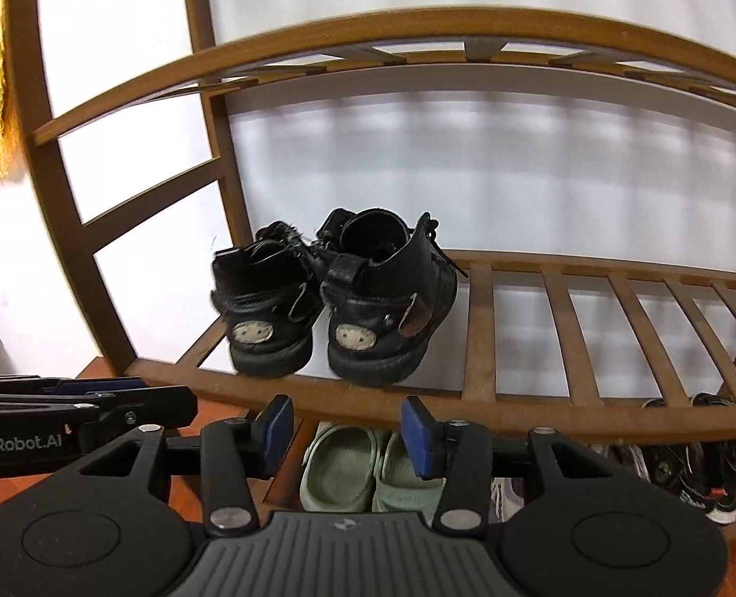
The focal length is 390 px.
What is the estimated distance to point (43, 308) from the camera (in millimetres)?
689

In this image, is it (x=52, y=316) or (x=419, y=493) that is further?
(x=52, y=316)

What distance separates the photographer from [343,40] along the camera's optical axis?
11.3cm

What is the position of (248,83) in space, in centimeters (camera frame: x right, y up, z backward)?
(-11.2, 20.7, -32.2)

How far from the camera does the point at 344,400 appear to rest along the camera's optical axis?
0.228 m

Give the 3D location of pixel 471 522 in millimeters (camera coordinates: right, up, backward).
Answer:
(17, -36, -55)

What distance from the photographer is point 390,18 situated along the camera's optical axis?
106 mm

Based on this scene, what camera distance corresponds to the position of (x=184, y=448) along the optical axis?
0.264ft

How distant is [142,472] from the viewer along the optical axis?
0.204 feet

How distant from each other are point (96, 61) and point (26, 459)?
52.4cm

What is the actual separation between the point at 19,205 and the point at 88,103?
26.95 inches

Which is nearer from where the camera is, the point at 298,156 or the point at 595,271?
the point at 595,271

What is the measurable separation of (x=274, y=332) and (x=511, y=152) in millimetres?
266

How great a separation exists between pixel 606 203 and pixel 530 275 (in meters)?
0.114

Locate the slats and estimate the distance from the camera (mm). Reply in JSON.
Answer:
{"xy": [644, 340], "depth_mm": 246}

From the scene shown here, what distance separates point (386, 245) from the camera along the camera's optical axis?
23.9cm

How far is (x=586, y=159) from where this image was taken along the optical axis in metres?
0.314

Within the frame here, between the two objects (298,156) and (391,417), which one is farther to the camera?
(298,156)
